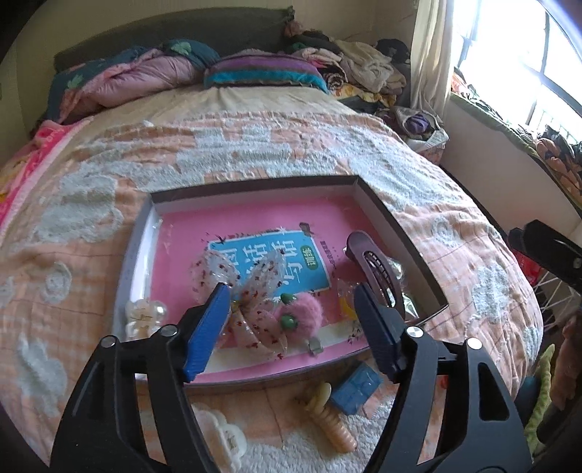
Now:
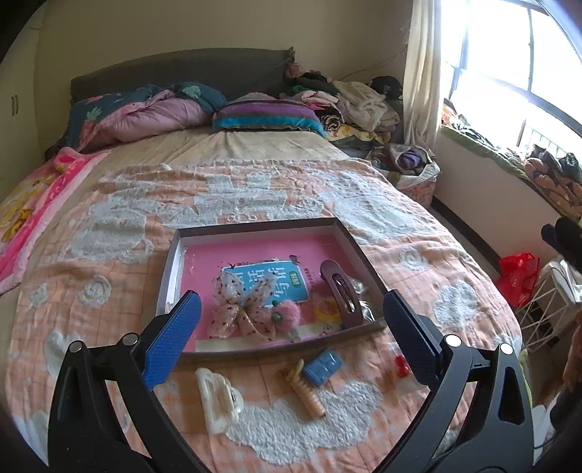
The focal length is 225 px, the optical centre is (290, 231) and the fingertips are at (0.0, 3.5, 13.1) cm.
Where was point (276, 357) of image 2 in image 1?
[289, 378]
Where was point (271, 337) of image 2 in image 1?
[282, 351]
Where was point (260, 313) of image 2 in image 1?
[264, 314]
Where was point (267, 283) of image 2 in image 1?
[272, 268]
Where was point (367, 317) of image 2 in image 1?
[409, 311]
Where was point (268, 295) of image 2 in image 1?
[274, 285]
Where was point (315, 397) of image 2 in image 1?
[344, 428]
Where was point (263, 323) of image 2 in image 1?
[268, 330]
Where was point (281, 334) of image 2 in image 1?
[295, 344]
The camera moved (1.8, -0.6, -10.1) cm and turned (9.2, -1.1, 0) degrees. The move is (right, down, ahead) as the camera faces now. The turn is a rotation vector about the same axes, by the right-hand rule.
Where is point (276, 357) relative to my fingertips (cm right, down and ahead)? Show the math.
In image 1: (289, 378)
Lens distortion: large, but it mostly cancels out here
Corrected for the turn = (289, 378) rotated by (-9.2, 1.1, 0) degrees = (293, 436)
Disparity in y = 436 − 357 = 79 px
Pixels from centre = 436 − 231 = 205 px
Depth = (focal length × move down − pixels from centre × move ahead) ÷ disparity = (225 × (-0.6) − 205 × (-10.1)) ÷ 79 = (-135 − (-2070.5)) ÷ 79 = 1935.5 ÷ 79 = 24.5 cm
Right of the camera ≈ -1.8 cm
Down from the camera ≈ 15.4 cm
From the fingertips = (right, down, depth) − fingertips = (-1.8, 15.4, 24.5) − (0.0, 3.5, 13.1) = (-1.8, 11.9, 11.4) cm
Between the fingers? no
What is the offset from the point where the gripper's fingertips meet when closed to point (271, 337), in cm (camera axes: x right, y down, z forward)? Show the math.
In image 1: (282, 351)
Lens distortion: large, but it mostly cancels out here
Corrected for the turn = (282, 351) rotated by (-9.2, 1.1, 0) degrees = (286, 402)
Disparity in y = 402 − 337 = 65 px
Pixels from centre = 402 − 231 = 171 px
Depth = (focal length × move down − pixels from centre × move ahead) ÷ disparity = (225 × (-0.6) − 171 × (-10.1)) ÷ 65 = (-135 − (-1727.1)) ÷ 65 = 1592.1 ÷ 65 = 24.5 cm
Right of the camera ≈ -2.2 cm
Down from the camera ≈ 12.5 cm
From the fingertips = (right, down, depth) − fingertips = (-2.2, 12.5, 24.5) − (0.0, 3.5, 13.1) = (-2.2, 9.0, 11.4) cm
Between the fingers? no
